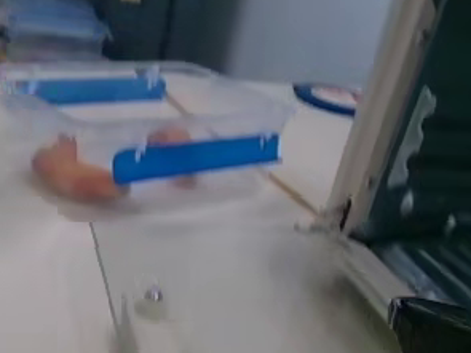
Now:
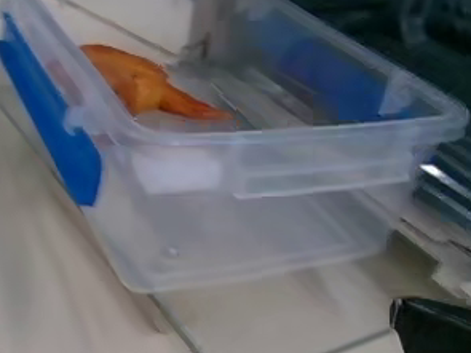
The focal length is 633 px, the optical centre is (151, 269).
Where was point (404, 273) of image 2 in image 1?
out of view
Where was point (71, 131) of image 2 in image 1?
moved
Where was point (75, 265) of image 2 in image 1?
out of view
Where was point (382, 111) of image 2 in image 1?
out of view
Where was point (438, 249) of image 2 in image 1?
out of view
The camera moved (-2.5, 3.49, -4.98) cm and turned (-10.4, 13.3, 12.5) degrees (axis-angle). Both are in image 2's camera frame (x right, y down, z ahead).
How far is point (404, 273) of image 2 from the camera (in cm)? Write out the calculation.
In image 1: out of view, so can't triangulate
Estimated depth ≈ 30.0 cm
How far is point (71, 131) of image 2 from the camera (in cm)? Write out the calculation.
In image 1: it moved, so can't triangulate
Estimated depth ≈ 24.4 cm
